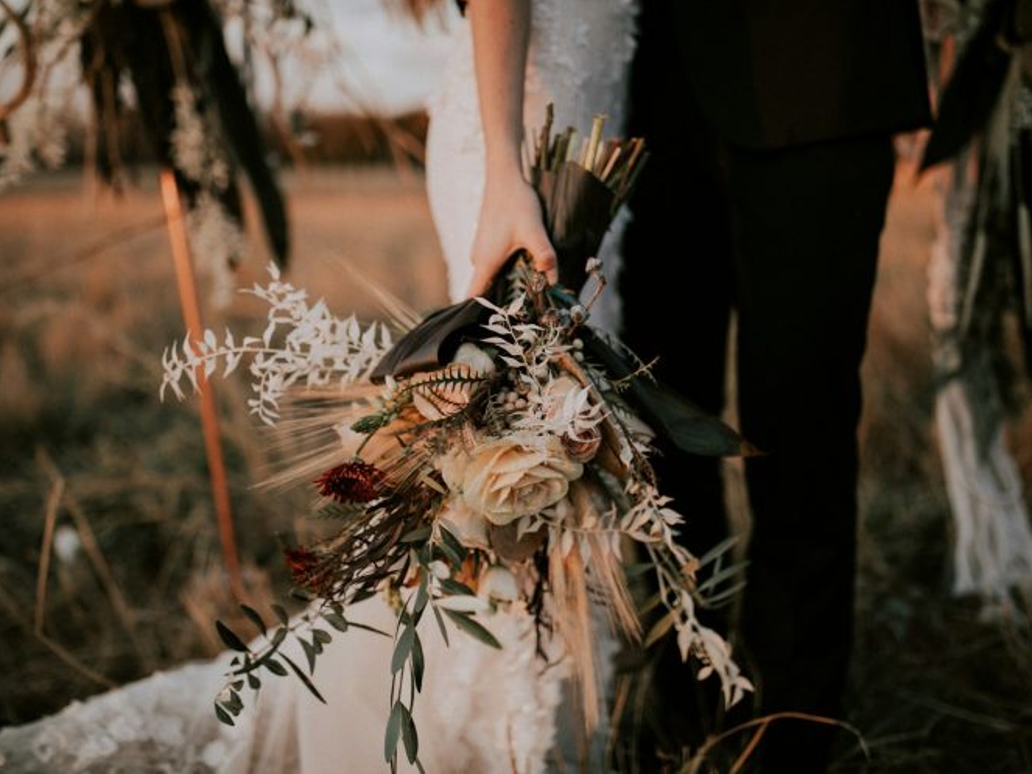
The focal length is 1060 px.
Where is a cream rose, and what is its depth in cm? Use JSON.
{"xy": [516, 477], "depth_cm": 84.1}
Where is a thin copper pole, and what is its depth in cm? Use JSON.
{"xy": [201, 380], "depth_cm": 162.6}
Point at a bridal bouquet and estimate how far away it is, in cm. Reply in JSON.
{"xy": [481, 461], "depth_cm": 85.9}
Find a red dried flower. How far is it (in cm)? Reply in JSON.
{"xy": [352, 483], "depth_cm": 85.6}
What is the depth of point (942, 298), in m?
1.721
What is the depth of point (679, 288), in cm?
126.0
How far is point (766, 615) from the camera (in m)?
1.168
